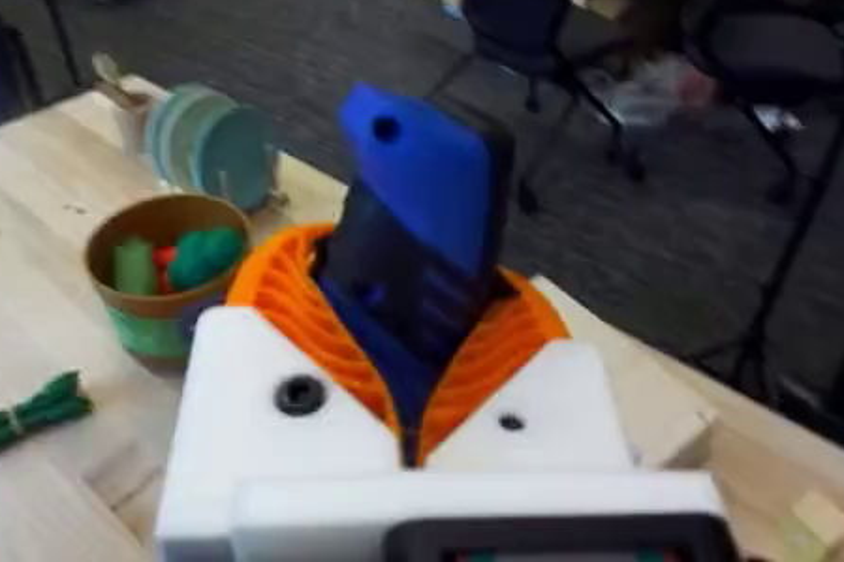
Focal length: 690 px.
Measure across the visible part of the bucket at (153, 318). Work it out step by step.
Physical size ~ 14.2 cm
Edges: (116, 334), (200, 196)
Apparent size = sqrt((200 - 116)**2 + (334 - 196)**2) = 162 px
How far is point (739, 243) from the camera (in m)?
2.203
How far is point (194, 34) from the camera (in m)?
3.465
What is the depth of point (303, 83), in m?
3.052
